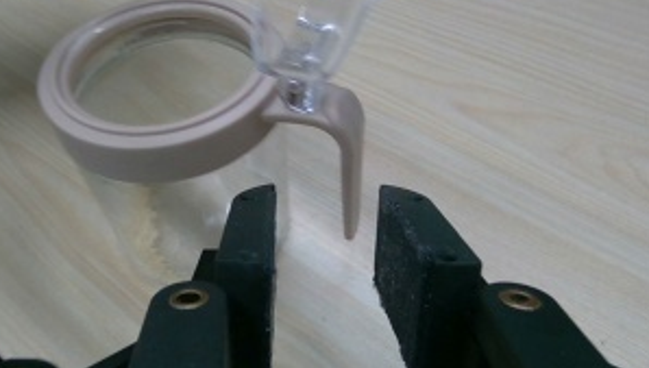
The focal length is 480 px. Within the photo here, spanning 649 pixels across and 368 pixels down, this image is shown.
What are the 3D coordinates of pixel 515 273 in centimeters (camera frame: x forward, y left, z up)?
(21.2, -8.2, -3.9)

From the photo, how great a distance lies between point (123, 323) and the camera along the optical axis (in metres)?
0.19

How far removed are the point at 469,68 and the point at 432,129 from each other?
0.06m

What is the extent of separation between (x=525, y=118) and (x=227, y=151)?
0.20m

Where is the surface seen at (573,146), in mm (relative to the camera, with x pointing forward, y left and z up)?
(261, -131, 19)

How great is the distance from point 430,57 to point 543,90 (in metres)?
0.07

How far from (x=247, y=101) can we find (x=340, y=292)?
100mm

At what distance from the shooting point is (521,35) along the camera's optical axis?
32.3 centimetres

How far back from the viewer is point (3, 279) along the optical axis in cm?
20.0

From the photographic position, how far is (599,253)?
0.22m

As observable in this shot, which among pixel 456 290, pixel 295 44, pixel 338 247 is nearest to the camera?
pixel 456 290

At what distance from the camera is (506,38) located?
32.2 centimetres

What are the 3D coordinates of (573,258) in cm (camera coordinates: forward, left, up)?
(21.8, -11.0, -3.3)

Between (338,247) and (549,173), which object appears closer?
(338,247)

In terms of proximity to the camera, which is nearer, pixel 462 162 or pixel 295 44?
pixel 295 44

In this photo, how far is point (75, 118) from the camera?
133 millimetres

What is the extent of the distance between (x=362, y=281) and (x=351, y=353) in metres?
0.03

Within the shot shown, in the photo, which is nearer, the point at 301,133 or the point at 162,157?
the point at 162,157

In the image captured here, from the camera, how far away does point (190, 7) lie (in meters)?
0.17

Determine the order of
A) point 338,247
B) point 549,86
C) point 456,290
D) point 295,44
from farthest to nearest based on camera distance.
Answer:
1. point 549,86
2. point 338,247
3. point 295,44
4. point 456,290

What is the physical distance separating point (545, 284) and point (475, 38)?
178 mm

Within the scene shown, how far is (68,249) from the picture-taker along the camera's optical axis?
21.1 cm

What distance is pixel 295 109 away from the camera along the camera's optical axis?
0.466 ft
